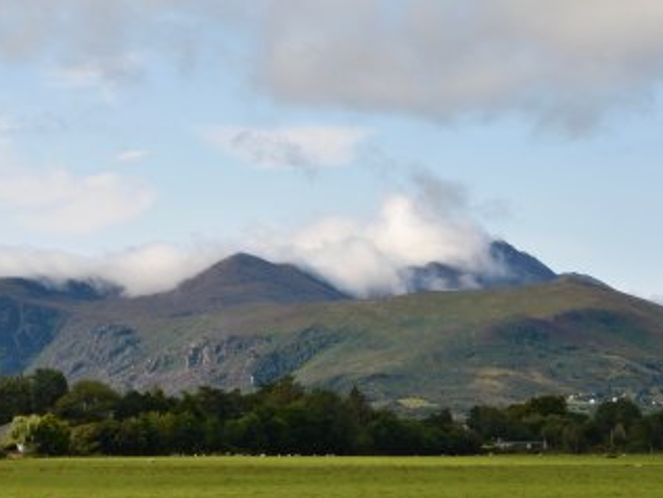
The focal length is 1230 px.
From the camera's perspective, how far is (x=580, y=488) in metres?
72.2

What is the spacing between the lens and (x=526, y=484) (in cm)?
7879

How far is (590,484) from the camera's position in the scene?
256 feet

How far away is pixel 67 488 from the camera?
77666mm

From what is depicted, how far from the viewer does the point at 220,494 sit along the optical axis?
67.6 meters

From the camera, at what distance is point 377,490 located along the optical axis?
235 ft
